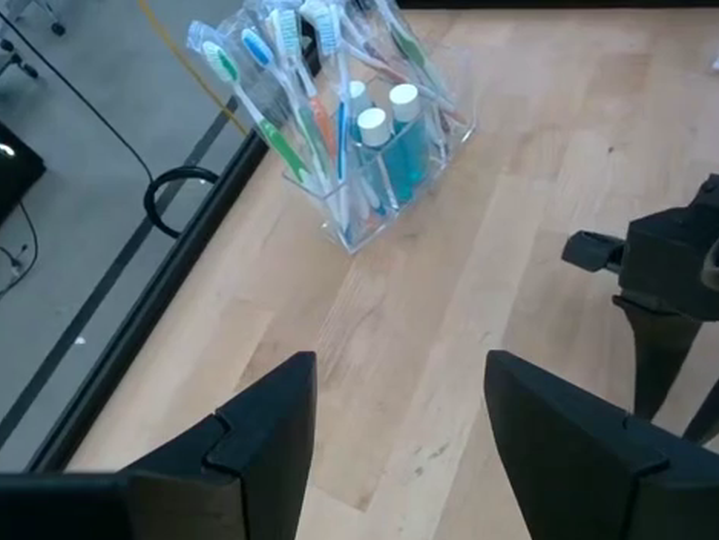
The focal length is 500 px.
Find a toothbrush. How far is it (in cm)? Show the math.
Pixel: (223, 66)
Edge pixels: (206, 42), (309, 186)
Apparent size = √((309 − 206)² + (186 − 42)²) = 177 px
Physical size ≈ 12.6 cm
Distance = focal length × physical size ÷ apparent size = 500 × 12.6 ÷ 177 = 35.6 cm
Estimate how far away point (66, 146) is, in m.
2.308
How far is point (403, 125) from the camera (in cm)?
39.5
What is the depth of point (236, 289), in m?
0.460
